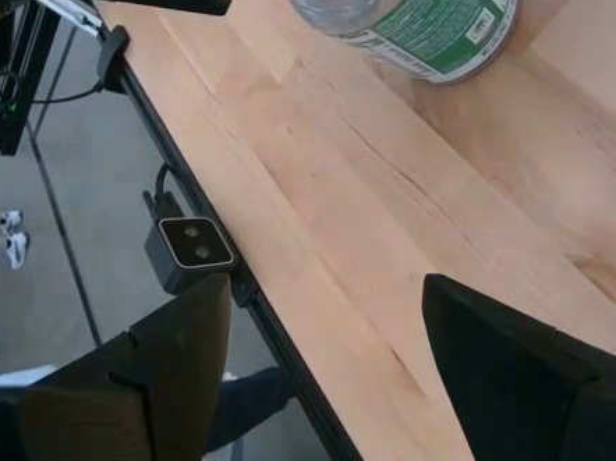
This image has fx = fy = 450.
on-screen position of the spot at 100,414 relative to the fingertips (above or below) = below
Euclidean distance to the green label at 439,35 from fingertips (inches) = 4
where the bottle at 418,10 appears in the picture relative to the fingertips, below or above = above
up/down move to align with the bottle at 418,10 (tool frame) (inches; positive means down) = -3
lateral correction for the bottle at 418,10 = right
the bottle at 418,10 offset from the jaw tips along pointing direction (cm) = 7
